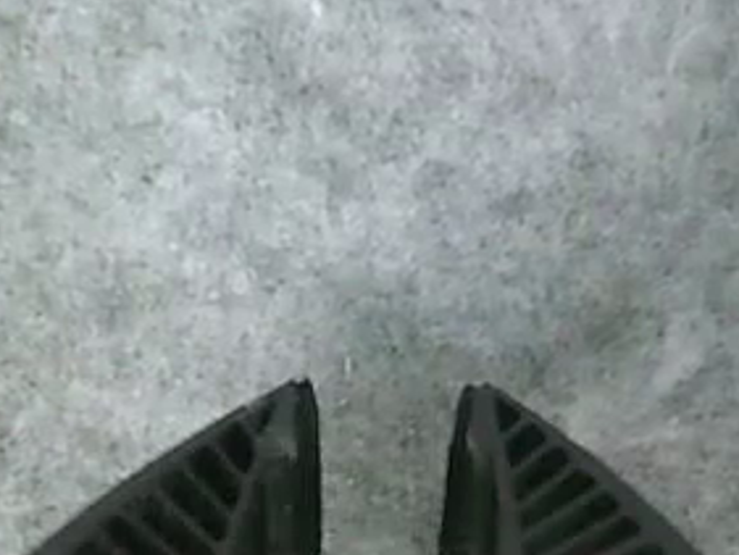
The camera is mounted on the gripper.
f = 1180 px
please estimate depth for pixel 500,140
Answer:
15.3 cm.
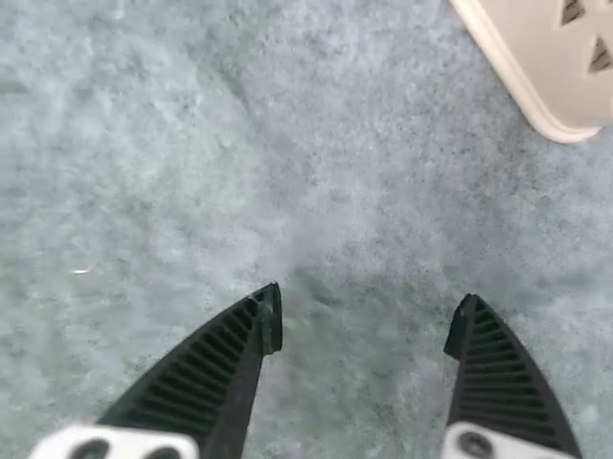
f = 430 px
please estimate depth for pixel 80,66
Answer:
12.4 cm.
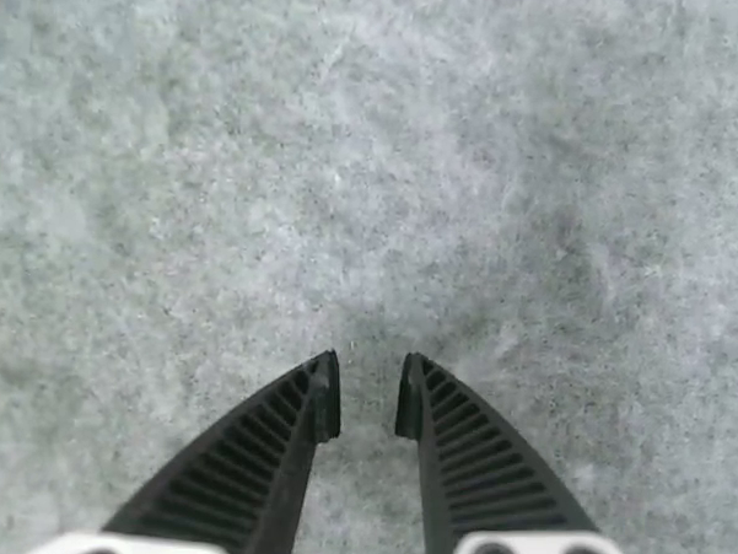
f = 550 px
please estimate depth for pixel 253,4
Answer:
15.5 cm.
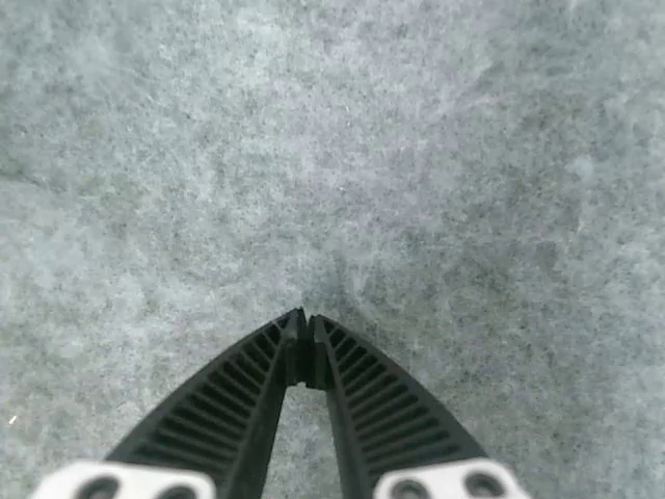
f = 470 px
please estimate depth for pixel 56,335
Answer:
13.8 cm.
